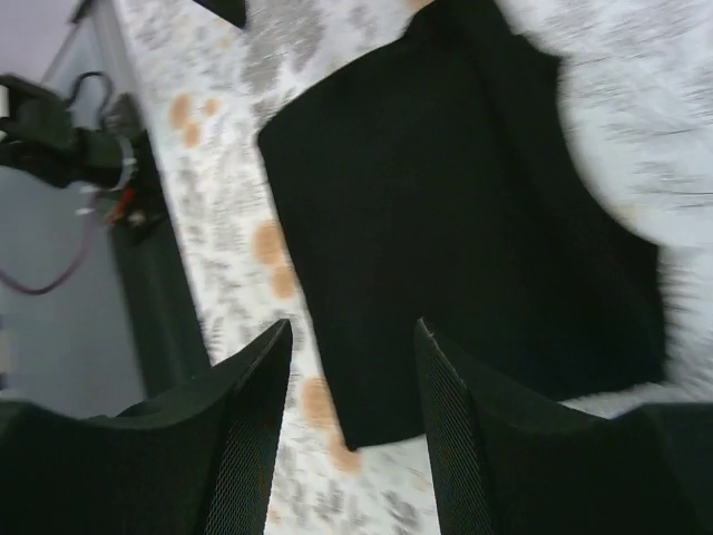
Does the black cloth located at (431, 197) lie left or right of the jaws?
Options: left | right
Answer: right
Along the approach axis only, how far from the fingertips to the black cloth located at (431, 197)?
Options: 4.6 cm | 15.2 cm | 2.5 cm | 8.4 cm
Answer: 15.2 cm
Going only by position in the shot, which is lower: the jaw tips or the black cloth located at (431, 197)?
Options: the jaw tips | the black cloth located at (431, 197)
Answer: the jaw tips
